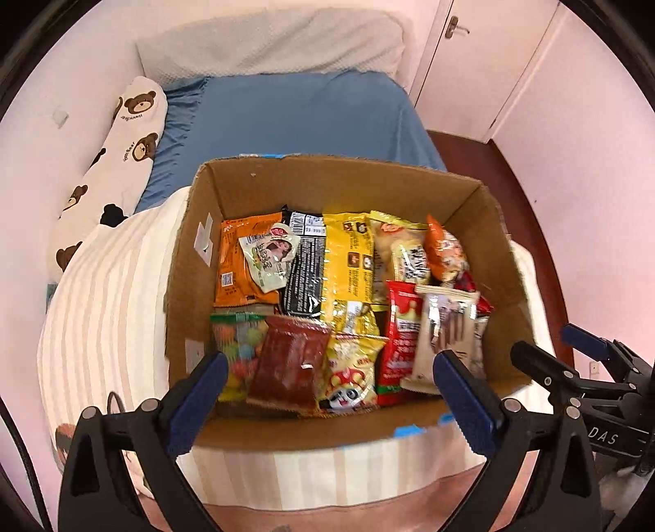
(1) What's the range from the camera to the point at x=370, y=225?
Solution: 29.6 centimeters.
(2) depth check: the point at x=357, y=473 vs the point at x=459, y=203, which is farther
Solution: The point at x=459, y=203.
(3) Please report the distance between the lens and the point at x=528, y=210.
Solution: 143.0 centimeters.
